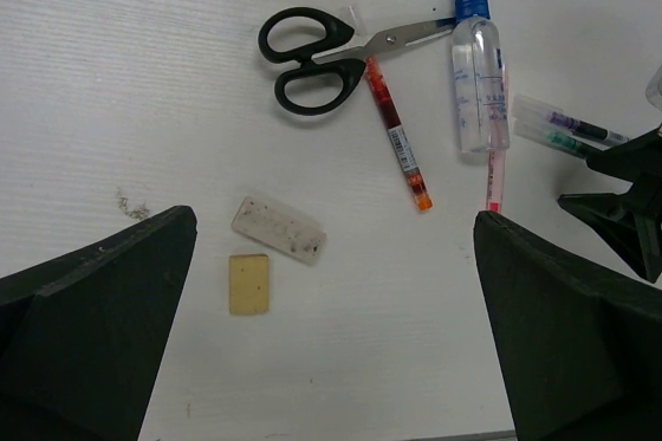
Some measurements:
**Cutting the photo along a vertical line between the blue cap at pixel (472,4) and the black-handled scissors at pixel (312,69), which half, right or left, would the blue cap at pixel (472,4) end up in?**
Right

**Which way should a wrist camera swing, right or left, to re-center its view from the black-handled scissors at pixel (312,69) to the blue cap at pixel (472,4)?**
Right

